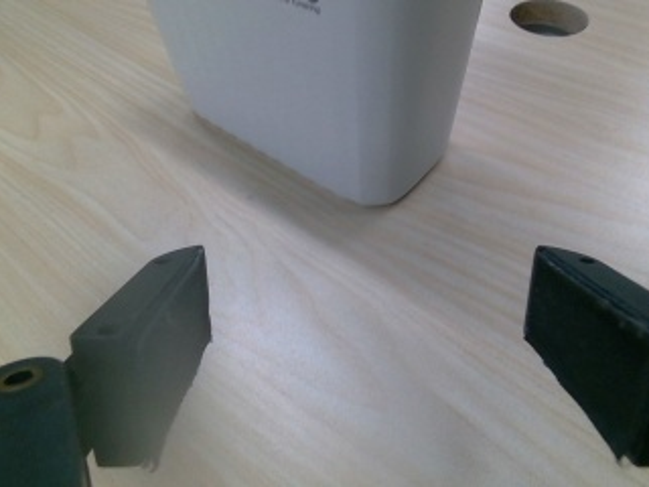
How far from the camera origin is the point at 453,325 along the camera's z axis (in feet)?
0.547

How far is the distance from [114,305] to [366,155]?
12.1 centimetres

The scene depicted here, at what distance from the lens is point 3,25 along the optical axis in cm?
34.1

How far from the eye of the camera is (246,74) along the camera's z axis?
184mm

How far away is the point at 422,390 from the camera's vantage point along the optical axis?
0.502ft

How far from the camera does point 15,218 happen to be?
0.712 feet

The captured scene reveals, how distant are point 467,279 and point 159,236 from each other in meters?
0.137

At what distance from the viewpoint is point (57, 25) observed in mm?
334

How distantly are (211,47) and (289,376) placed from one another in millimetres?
140

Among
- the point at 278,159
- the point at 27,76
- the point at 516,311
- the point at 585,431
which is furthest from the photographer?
the point at 27,76

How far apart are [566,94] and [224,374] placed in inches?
9.10

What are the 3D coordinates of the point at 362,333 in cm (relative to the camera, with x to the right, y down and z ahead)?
(1.4, 3.4, 16.8)

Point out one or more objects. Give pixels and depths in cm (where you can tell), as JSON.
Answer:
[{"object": "desk", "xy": [550, 19]}, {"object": "holder", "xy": [327, 92], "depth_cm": 15.7}]

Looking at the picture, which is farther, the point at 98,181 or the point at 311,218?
the point at 98,181

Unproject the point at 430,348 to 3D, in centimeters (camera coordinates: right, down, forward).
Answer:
(3.9, 3.9, 16.2)

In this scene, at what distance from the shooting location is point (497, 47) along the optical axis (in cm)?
27.5

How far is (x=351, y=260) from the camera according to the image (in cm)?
18.7

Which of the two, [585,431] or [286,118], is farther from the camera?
[286,118]
